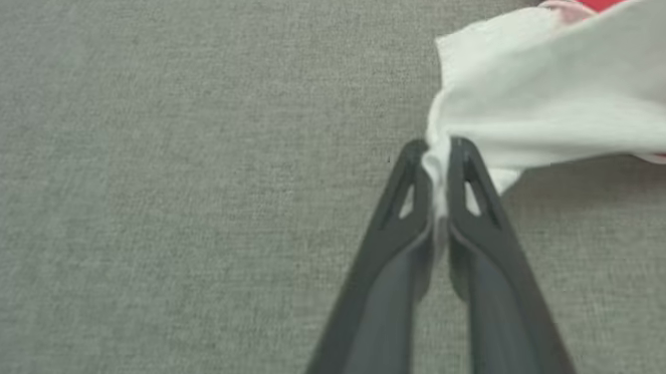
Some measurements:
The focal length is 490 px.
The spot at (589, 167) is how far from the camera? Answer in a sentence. The camera sees the spot at (589, 167) at a depth of 6.6 inches.
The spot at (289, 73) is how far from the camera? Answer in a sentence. The camera sees the spot at (289, 73) at a depth of 8.4 inches.
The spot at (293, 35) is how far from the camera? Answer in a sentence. The camera sees the spot at (293, 35) at a depth of 8.9 inches.
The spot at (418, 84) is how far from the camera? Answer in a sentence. The camera sees the spot at (418, 84) at a depth of 7.9 inches.
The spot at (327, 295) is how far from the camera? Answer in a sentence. The camera sees the spot at (327, 295) at a depth of 6.4 inches.
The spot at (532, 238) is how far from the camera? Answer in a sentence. The camera sees the spot at (532, 238) at a depth of 6.3 inches.
